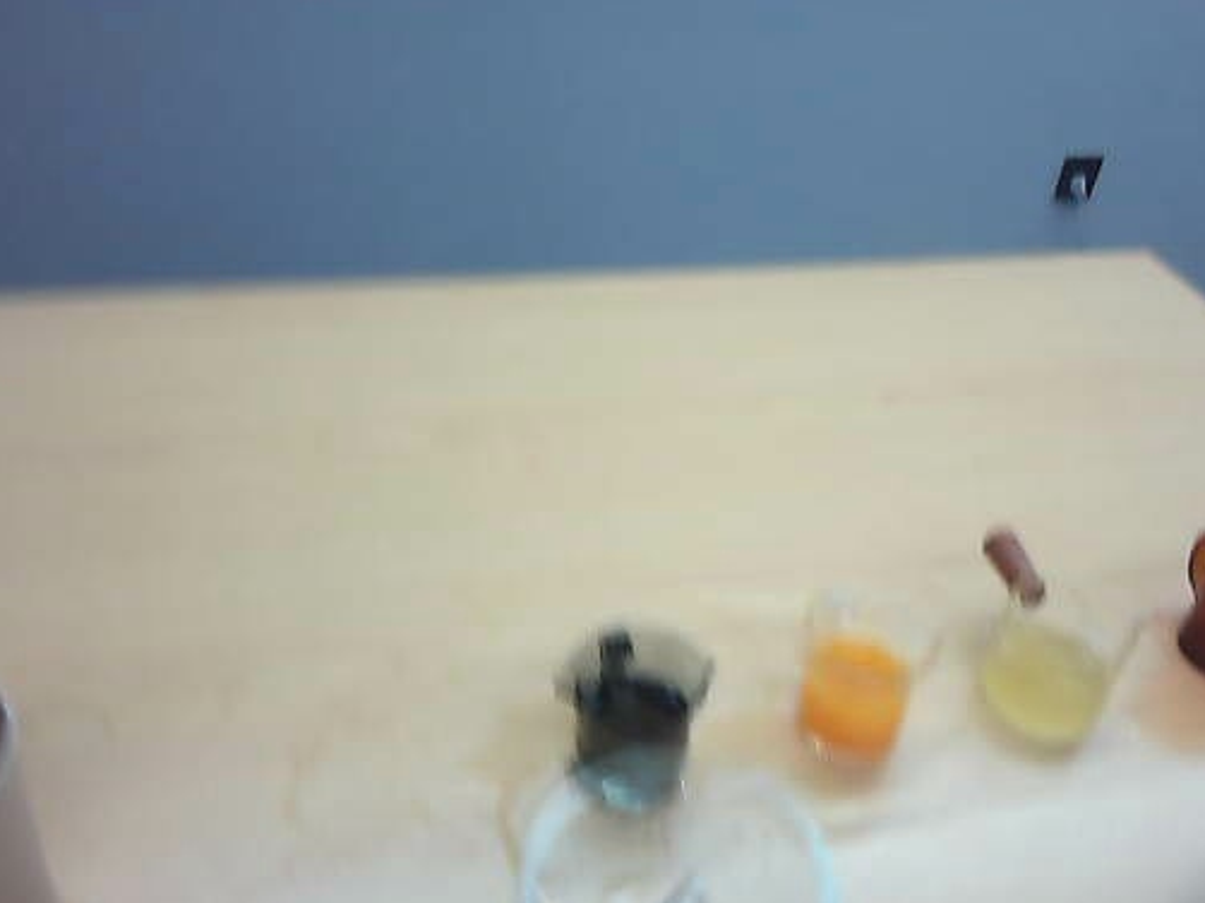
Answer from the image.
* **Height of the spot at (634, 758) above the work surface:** 0.03 m
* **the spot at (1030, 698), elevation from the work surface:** 0.02 m
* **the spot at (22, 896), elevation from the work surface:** 0.03 m
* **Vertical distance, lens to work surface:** 0.40 m
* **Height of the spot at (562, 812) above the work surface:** 0.00 m
